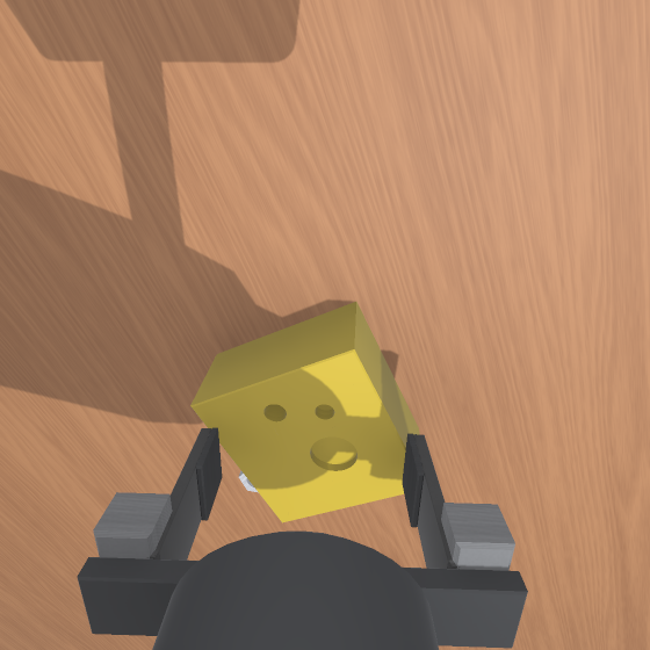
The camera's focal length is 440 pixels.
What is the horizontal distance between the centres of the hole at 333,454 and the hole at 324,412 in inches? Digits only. 0.8
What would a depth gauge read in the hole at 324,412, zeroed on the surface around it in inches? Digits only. 0.2
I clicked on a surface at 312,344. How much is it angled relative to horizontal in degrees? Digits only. 90
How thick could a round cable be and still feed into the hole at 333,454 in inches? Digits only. 0.7
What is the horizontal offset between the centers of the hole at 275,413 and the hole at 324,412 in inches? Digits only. 0.7
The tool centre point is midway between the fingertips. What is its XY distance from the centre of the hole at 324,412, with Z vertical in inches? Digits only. 0.7
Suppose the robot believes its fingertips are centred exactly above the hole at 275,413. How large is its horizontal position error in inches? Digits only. 0.8
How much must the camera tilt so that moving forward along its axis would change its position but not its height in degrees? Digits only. 59
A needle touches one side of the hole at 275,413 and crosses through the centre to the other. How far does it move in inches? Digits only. 0.3
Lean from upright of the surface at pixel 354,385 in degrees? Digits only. 90
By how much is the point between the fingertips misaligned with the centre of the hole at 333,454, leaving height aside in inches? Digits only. 0.3
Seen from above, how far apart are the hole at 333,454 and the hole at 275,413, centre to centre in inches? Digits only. 1.1
